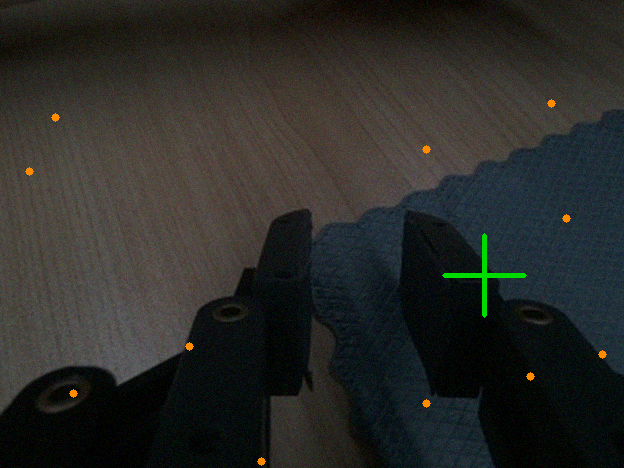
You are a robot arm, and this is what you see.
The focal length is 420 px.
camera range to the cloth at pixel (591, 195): 126 millimetres
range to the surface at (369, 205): 125 millimetres
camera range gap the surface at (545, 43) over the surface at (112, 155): 28 millimetres
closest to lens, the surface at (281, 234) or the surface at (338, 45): the surface at (281, 234)
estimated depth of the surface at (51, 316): 109 millimetres
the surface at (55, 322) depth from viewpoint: 108 millimetres
